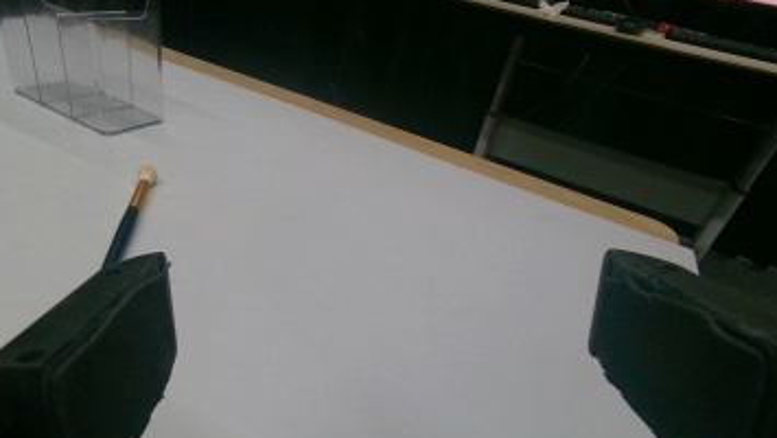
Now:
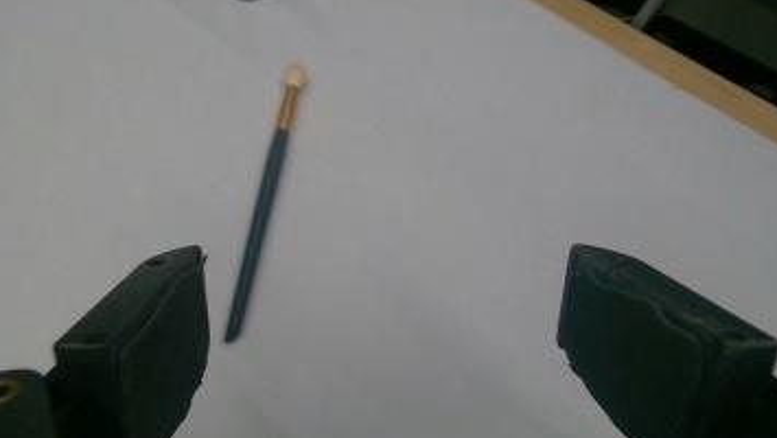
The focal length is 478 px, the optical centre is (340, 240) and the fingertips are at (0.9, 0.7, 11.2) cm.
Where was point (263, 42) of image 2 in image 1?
[121, 158]
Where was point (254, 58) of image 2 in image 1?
[113, 168]
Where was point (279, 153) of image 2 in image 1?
[130, 224]
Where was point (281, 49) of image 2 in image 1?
[137, 162]
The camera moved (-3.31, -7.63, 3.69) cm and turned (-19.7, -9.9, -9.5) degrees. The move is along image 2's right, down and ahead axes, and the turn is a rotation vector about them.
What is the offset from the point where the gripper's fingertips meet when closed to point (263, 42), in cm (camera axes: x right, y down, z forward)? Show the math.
In image 1: (121, 158)
Lens distortion: small
Corrected for the turn = (121, 158) rotated by (19.7, 9.9, 9.5) degrees = (224, -51)
Disparity in y = -51 − 42 = -93 px
Pixels from centre = -51 − 240 = -291 px
Depth = (focal length × move down − pixels from centre × move ahead) / disparity = (478 × (-7.63) − (-291) × 3.69) / (-93) = (-3647.14 − (-1073.79)) / (-93) = -2573.35 / (-93) = 27.7 cm
Right of the camera = (x − centre x) × depth / focal length = (263 − 340) × 27.7 / 478 = -4.5 cm
Down from the camera = (y − centre y) × depth / focal length = (42 − 240) × 27.7 / 478 = -11.5 cm
From the fingertips = (right, down, depth) − fingertips = (-4.5, -11.5, 27.7) − (0.9, 0.7, 11.2) = (-5.4, -12.2, 16.5) cm
If I closed now, would that point be between the fingertips? no
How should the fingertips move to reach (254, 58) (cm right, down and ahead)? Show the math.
In image 1: (113, 168)
Lens distortion: small
Corrected for the turn = (113, 168) rotated by (19.7, 9.9, 9.5) degrees = (215, -39)
Disparity in y = -39 − 58 = -97 px
Pixels from centre = -39 − 240 = -279 px
Depth = (focal length × move down − pixels from centre × move ahead) / disparity = (478 × (-7.63) − (-279) × 3.69) / (-97) = (-3647.14 − (-1029.51)) / (-97) = -2617.63 / (-97) = 27.0 cm
Right of the camera = (x − centre x) × depth / focal length = (254 − 340) × 27.0 / 478 = -4.9 cm
Down from the camera = (y − centre y) × depth / focal length = (58 − 240) × 27.0 / 478 = -10.3 cm
From the fingertips = (right, down, depth) − fingertips = (-4.9, -10.3, 27.0) − (0.9, 0.7, 11.2) = (-5.8, -11.0, 15.8) cm
If I closed now, would that point be between the fingertips? no
